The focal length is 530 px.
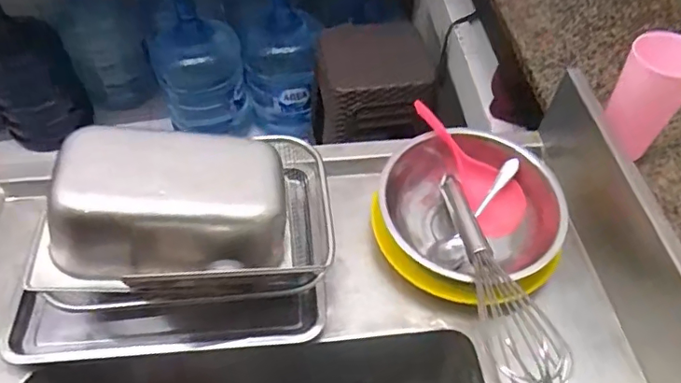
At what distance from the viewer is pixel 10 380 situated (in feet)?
1.74

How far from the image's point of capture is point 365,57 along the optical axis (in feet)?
5.36

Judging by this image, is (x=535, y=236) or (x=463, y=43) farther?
(x=463, y=43)

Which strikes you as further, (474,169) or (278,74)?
(278,74)

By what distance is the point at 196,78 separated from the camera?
165.5cm

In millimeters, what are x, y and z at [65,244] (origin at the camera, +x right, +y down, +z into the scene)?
(-263, 50, 510)

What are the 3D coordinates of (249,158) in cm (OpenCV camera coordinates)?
(-9.3, -3.4, 54.7)

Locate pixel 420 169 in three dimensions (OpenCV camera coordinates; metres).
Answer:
(0.098, -0.027, 0.653)

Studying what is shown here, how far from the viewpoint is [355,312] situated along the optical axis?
0.58 m

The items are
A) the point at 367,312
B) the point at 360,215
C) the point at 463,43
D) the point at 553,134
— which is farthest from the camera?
the point at 463,43

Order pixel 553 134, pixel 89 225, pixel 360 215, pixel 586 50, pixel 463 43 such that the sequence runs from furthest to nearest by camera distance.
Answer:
1. pixel 463 43
2. pixel 586 50
3. pixel 553 134
4. pixel 360 215
5. pixel 89 225

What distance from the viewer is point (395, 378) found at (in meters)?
0.76

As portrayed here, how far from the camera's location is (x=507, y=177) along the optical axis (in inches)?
25.55

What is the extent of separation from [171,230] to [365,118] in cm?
90.4

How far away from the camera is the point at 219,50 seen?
1.59m

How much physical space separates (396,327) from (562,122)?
0.35 meters

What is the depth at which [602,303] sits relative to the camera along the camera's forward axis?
1.956 ft

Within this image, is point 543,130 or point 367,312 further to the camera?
point 543,130

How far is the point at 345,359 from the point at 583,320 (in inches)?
12.90

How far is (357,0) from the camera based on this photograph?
5.701ft

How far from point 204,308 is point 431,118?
345mm

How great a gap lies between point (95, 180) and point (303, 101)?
1286 millimetres

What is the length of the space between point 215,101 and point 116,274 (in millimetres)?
1281
